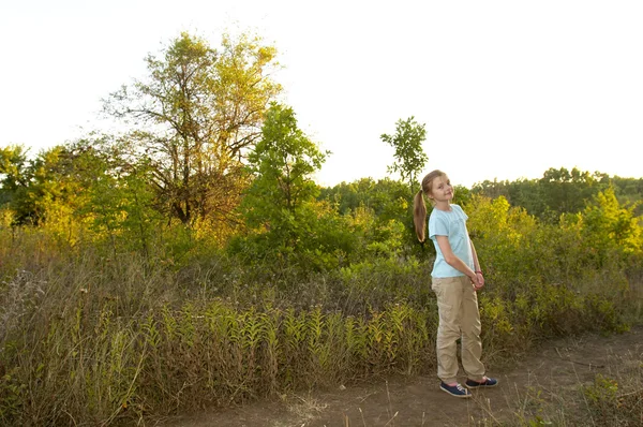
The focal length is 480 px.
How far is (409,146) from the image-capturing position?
7461 millimetres

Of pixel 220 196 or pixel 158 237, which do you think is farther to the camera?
pixel 220 196

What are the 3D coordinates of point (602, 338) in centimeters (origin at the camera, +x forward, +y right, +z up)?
(625, 363, -161)

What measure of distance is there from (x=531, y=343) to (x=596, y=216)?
581 centimetres

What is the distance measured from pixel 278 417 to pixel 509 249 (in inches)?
185

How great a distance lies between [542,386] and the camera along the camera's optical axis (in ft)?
14.9

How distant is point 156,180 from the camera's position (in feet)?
54.4

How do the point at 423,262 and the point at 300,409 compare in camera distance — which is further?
the point at 423,262

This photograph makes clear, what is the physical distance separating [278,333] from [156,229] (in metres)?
4.55

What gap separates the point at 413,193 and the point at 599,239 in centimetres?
504

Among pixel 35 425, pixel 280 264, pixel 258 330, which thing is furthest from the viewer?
pixel 280 264

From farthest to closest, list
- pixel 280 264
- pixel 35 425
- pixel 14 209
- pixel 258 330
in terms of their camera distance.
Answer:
1. pixel 14 209
2. pixel 280 264
3. pixel 258 330
4. pixel 35 425

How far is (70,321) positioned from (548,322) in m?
5.55

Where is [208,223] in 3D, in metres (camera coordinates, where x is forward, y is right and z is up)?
(15.27, -3.56, -0.32)

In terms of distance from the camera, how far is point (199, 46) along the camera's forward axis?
17.2m

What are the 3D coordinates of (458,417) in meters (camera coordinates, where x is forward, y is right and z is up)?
(3.94, 1.11, -1.66)

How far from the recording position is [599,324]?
650 cm

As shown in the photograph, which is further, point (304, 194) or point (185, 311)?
point (304, 194)

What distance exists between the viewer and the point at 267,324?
15.0ft

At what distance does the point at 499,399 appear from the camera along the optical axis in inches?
169

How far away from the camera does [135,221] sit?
763 cm

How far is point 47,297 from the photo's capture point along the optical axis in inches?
181

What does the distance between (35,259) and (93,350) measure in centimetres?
420
